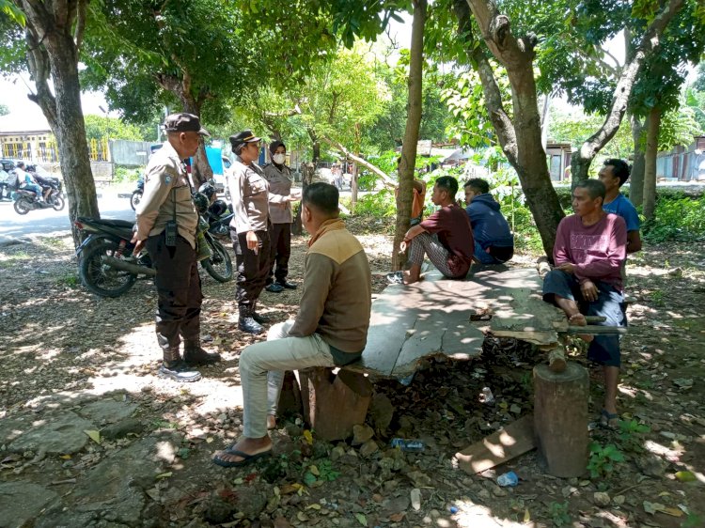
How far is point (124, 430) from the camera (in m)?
3.373
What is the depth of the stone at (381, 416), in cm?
353.3
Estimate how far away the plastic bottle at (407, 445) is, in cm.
333.2
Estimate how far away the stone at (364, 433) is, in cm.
327.5
